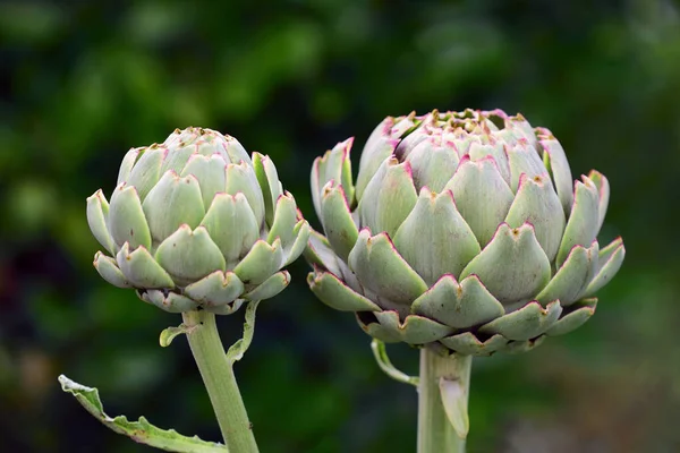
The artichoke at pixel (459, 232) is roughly 11.0 cm across.
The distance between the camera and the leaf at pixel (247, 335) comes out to 52.5 cm.
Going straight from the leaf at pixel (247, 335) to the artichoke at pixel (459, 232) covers 8.3 cm.
